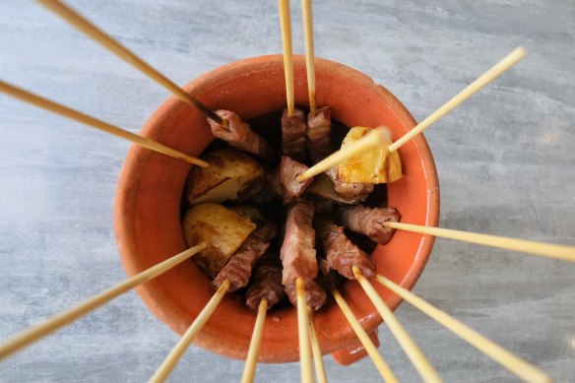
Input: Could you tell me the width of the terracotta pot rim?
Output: About 153 millimeters.
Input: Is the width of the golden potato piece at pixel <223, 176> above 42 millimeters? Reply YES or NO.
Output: NO.
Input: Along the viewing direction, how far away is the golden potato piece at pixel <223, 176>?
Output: About 375 millimeters.
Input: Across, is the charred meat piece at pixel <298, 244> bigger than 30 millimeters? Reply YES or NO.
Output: NO.
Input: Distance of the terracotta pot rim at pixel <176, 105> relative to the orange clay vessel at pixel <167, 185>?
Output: About 43 millimeters.
